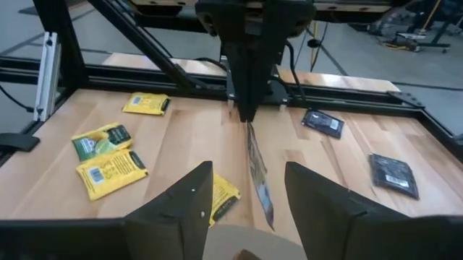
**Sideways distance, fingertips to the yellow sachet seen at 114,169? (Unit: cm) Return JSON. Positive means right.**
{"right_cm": -16.6}

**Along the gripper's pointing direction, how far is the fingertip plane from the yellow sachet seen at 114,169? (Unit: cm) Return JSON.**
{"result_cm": 18.2}

